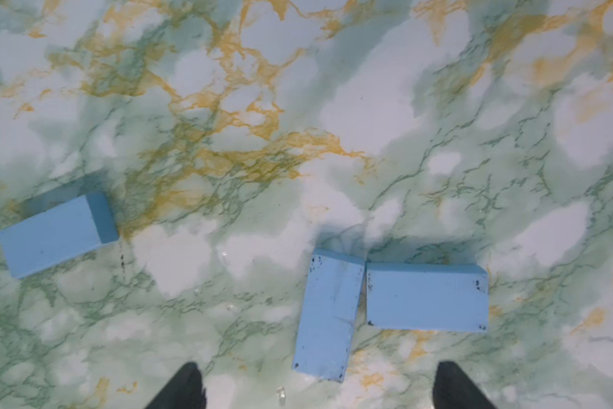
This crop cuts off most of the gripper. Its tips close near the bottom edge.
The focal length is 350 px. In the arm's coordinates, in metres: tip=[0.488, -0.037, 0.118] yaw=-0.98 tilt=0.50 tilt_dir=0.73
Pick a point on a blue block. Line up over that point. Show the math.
Blue block: pixel (436, 297)
Spot straight below the gripper: (324, 294)
Error right in the picture ≈ 0.056 m
Error up in the picture ≈ 0.000 m
Picture right, in the arm's axes = (cos(yaw), sin(yaw)) = (cos(-0.98), sin(-0.98)) = (0.557, -0.830)
Picture up, in the arm's axes = (-sin(yaw), cos(yaw)) = (0.830, 0.557)
Move = error right × picture right + error up × picture up = 0.056 × (0.557, -0.830) + 0.000 × (0.830, 0.557) = (0.031, -0.046) m
Goal = tip + move = (0.488, -0.037) + (0.031, -0.046) = (0.519, -0.083) m
Length of the move = √(0.031² + (-0.046)²) = 0.055 m
Lined up already (within 0.02 m)? 0.055 ≥ 0.02, so no
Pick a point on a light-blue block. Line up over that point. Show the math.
Light-blue block: pixel (72, 228)
Spot straight below the gripper: (324, 294)
Error right in the picture ≈ -0.143 m
Error up in the picture ≈ 0.030 m
Picture right, in the arm's axes = (cos(yaw), sin(yaw)) = (cos(-0.98), sin(-0.98)) = (0.557, -0.830)
Picture up, in the arm's axes = (-sin(yaw), cos(yaw)) = (0.830, 0.557)
Move = error right × picture right + error up × picture up = -0.143 × (0.557, -0.830) + 0.030 × (0.830, 0.557) = (-0.055, 0.135) m
Goal = tip + move = (0.488, -0.037) + (-0.055, 0.135) = (0.433, 0.098) m
Length of the move = √((-0.055)² + 0.135²) = 0.146 m
Lined up already (within 0.02 m)? 0.146 ≥ 0.02, so no
